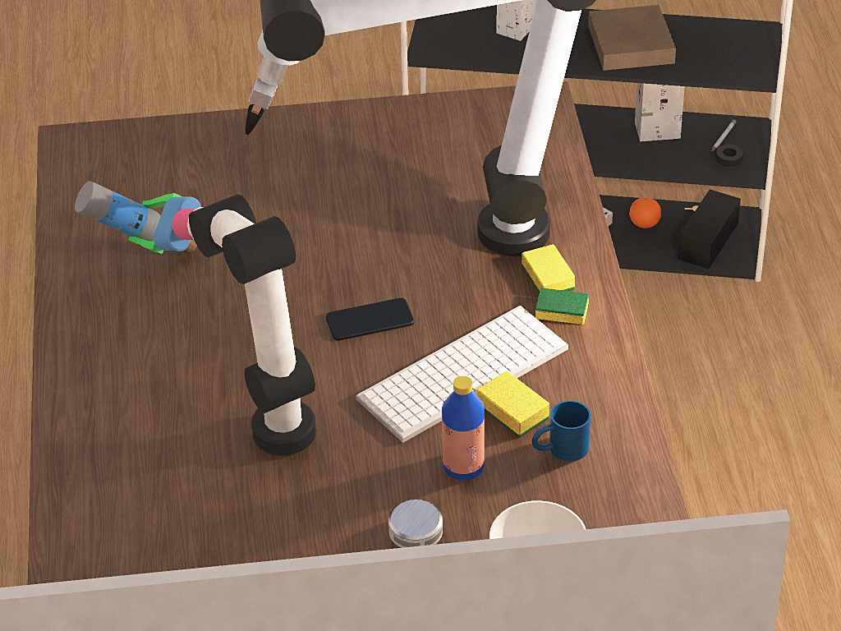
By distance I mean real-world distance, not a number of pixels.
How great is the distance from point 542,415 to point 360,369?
0.33m

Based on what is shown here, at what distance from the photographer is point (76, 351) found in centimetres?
377.9

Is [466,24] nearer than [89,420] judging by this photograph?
No

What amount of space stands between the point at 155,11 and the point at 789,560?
2548mm

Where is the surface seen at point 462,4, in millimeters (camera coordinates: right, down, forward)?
(70, -511, 3590)

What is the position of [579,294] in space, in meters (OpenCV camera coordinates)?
(0.278, -0.037, 3.823)

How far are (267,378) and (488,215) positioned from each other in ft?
2.19

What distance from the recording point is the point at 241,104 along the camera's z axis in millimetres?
5784

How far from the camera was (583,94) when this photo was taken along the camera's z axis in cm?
579.0

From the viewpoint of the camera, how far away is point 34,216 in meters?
5.46

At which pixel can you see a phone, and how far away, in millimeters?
[369,319], 3813 millimeters

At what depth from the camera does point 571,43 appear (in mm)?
3685

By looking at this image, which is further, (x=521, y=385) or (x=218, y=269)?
(x=218, y=269)

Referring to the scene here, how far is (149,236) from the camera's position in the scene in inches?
152.91

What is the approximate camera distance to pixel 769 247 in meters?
5.32

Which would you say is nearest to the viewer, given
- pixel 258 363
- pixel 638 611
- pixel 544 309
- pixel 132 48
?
pixel 638 611

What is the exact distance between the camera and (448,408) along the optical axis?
135.99 inches

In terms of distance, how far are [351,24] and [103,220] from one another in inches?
23.55

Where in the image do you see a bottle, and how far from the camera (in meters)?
(463,431), 3.461 meters
